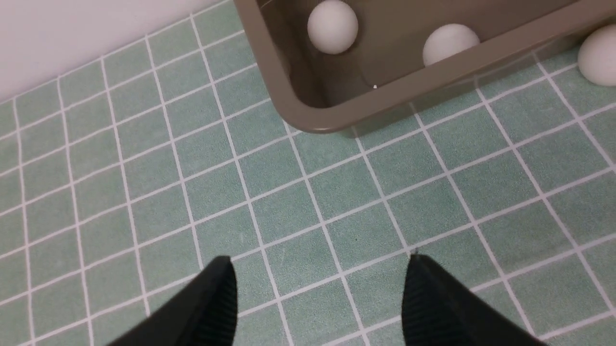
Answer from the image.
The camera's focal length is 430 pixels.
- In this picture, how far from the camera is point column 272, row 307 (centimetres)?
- 29.9 cm.
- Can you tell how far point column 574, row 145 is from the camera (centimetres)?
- 29.4 cm.
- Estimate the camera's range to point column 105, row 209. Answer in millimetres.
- 357 mm.
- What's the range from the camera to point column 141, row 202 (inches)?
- 13.9 in.
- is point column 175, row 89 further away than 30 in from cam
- No.
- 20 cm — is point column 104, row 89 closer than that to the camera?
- No.
